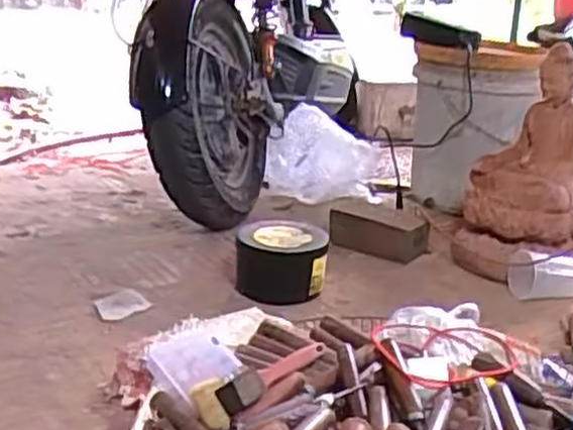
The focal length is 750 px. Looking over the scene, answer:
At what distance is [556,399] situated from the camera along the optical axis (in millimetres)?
801

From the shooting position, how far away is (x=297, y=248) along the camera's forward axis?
1175mm

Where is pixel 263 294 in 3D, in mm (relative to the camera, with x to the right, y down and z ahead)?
(-35, 125, 1185)

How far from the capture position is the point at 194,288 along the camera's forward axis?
1.25 metres

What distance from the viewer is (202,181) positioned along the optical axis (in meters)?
1.33

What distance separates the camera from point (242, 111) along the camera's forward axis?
60.42 inches

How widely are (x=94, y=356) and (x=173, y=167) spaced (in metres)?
0.44

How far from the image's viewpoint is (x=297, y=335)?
34.35 inches

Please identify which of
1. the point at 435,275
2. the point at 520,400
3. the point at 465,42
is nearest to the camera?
the point at 520,400

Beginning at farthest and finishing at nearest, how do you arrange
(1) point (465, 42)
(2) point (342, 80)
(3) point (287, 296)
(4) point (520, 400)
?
(2) point (342, 80) > (1) point (465, 42) > (3) point (287, 296) > (4) point (520, 400)

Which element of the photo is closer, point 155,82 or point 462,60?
point 155,82

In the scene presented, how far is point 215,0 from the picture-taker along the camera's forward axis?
1.49 meters

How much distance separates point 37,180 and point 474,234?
114.4 centimetres

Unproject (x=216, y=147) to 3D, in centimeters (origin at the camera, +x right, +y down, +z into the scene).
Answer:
(-13.4, -12.9, 144.4)

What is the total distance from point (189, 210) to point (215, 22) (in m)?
0.41

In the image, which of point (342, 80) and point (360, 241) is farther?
point (342, 80)

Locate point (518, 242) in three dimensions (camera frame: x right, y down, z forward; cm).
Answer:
(39.8, 4.8, 126.8)

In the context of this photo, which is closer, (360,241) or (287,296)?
(287,296)

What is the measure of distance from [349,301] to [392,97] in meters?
1.33

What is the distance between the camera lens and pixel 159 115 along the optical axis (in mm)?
1294

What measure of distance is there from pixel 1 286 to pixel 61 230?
301 millimetres

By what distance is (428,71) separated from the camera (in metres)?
1.67

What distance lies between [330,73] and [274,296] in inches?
42.76
